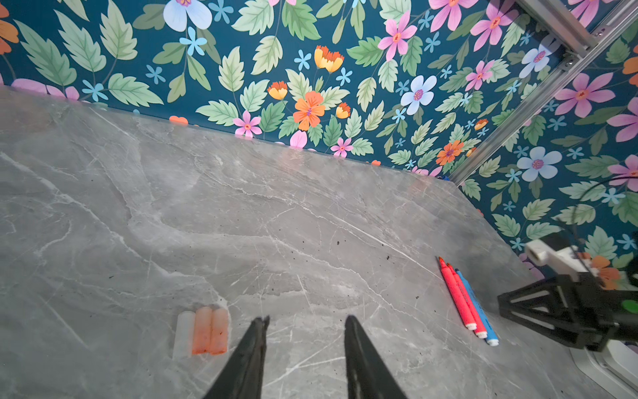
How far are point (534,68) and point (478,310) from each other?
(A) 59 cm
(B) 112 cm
(A)
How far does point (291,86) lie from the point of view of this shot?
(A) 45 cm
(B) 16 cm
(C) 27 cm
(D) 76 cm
(A)
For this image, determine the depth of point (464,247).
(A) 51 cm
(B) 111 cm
(A)
